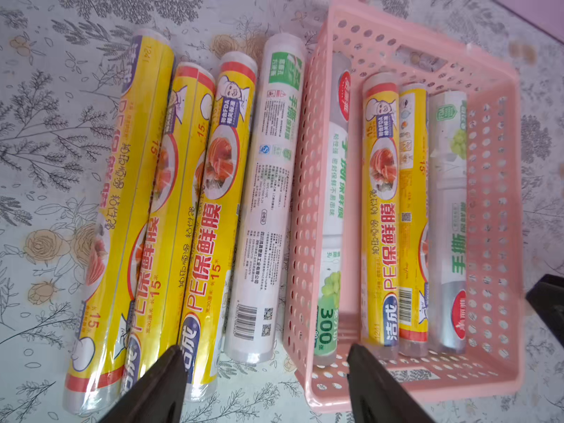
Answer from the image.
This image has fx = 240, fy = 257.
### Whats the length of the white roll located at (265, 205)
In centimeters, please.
about 30.2 centimeters

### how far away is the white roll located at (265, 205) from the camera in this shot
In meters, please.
about 0.226 meters

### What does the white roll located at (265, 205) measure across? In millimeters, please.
about 46 millimeters

